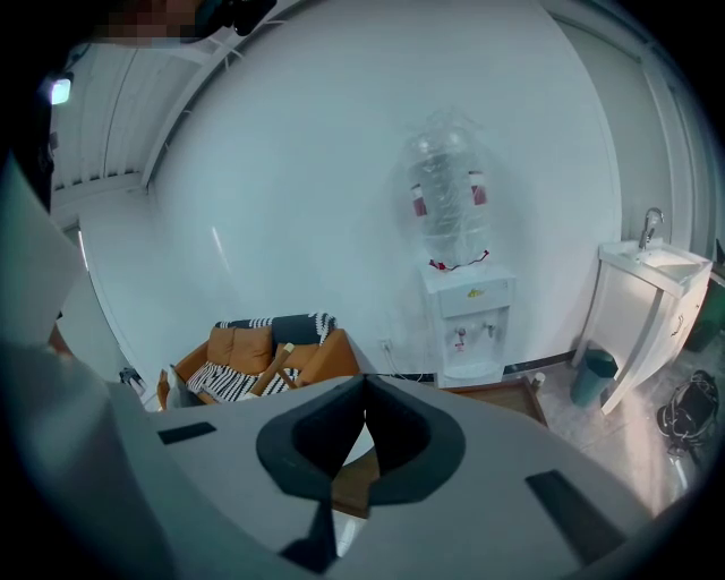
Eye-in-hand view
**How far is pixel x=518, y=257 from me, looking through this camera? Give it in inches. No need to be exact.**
24in.

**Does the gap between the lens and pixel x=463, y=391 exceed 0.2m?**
Yes.

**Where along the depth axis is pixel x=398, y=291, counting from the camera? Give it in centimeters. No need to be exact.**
87cm.

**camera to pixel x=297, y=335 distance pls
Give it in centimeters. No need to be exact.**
108cm.

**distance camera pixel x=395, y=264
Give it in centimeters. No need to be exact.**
82cm.

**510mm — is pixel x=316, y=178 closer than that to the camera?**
No.

